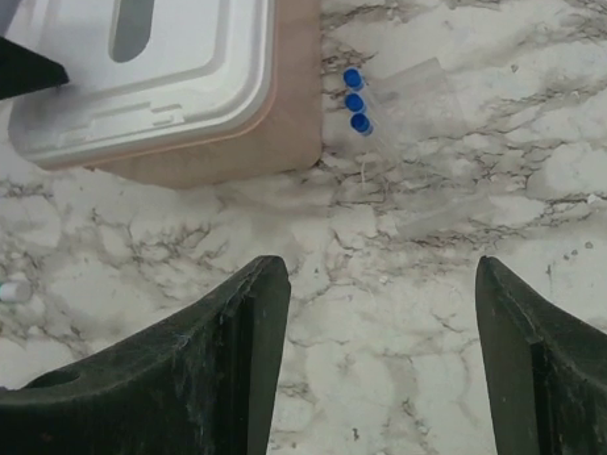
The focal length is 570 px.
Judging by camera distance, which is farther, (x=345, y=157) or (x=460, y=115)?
(x=345, y=157)

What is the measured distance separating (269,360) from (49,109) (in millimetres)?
383

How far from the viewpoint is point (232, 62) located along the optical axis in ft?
1.27

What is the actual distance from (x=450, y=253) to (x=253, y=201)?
194 mm

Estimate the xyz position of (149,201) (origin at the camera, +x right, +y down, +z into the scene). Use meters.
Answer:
(-0.150, -0.027, 0.600)

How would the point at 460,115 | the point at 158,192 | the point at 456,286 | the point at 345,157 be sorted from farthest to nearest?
the point at 158,192 → the point at 345,157 → the point at 460,115 → the point at 456,286

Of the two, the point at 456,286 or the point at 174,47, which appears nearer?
the point at 174,47

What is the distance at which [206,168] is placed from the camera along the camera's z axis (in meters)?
0.52

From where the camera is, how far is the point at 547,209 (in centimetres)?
42.3

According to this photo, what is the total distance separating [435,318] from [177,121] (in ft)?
0.79

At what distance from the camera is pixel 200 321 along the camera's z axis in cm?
10.3

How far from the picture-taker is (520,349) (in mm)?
86

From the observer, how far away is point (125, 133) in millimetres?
414

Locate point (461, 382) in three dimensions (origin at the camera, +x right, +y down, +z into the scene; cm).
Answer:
(11.9, 11.7, 42.3)

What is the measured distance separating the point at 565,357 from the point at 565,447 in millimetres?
16

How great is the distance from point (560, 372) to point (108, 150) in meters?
0.41

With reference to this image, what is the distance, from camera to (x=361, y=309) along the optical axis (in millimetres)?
473

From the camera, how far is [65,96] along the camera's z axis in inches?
17.61

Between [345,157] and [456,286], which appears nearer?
[456,286]

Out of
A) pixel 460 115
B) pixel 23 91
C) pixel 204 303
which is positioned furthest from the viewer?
pixel 460 115

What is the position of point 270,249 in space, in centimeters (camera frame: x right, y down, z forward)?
(-2.8, 1.9, 52.5)

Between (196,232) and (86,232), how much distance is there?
0.14 m

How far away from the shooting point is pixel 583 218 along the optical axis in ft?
1.34
